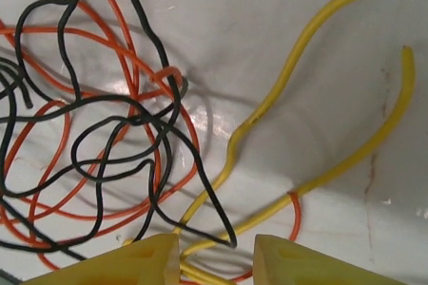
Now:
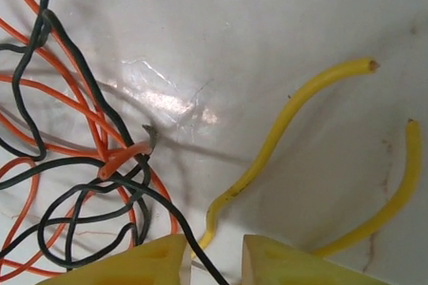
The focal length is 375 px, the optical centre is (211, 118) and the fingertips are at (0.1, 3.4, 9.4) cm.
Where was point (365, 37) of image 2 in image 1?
out of view
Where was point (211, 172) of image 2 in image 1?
[232, 108]
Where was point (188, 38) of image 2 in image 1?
out of view
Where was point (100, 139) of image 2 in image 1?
[132, 81]
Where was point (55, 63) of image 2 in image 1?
[94, 15]
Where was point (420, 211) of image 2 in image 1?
[414, 131]
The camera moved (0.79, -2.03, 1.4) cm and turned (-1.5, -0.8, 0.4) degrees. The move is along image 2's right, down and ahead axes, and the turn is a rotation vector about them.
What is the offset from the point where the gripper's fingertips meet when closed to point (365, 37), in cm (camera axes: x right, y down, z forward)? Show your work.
In image 1: out of view, so can't triangulate
Depth ≈ 7.6 cm
Right of the camera = (x - centre x) × depth / focal length = (365 - 211) × 7.6 / 375 = 3.1 cm
Down from the camera = (y - centre y) × depth / focal length = (37 - 118) × 7.6 / 375 = -1.6 cm
Offset = (right, down, depth) - fingertips = (3.1, -1.6, 7.6) - (0.1, 3.4, 9.4) = (3.0, -5.0, -1.8) cm
Between the fingers? no
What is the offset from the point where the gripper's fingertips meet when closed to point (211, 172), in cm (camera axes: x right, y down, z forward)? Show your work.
In image 1: (232, 108)
Lens distortion: small
Corrected for the turn = (232, 108) rotated by (1.5, 0.8, -0.4) degrees = (237, 98)
Parallax in y = 98 - 172 = -74 px
Pixels from centre = 98 - 118 = -20 px
Depth = (focal length × move down - pixels from centre × move ahead) / parallax = (375 × (-2.03) - (-20) × 1.4) / (-74) = (-761.25 - (-28)) / (-74) = -733.25 / (-74) = 9.9 cm
Right of the camera = (x - centre x) × depth / focal length = (211 - 211) × 9.9 / 375 = 0.0 cm
Down from the camera = (y - centre y) × depth / focal length = (172 - 118) × 9.9 / 375 = 1.4 cm
Offset = (right, down, depth) - fingertips = (0.0, 1.4, 9.9) - (0.1, 3.4, 9.4) = (-0.1, -2.0, 0.5) cm
Between the fingers? maybe
